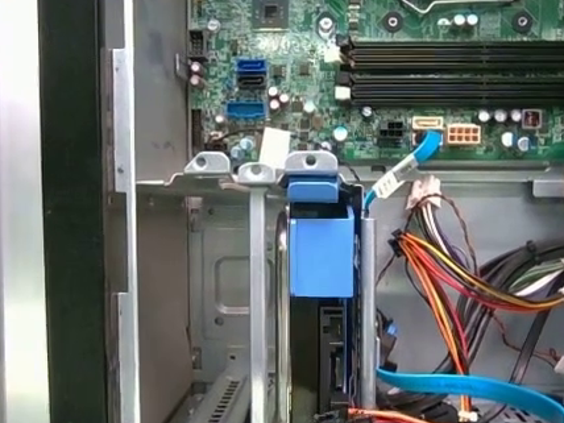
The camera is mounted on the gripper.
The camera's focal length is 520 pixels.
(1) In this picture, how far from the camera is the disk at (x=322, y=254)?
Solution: 6.8 in
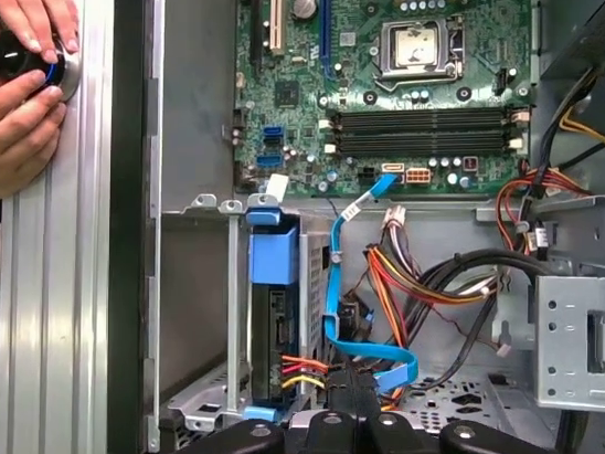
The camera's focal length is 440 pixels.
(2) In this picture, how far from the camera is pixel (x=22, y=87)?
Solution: 16.0 in
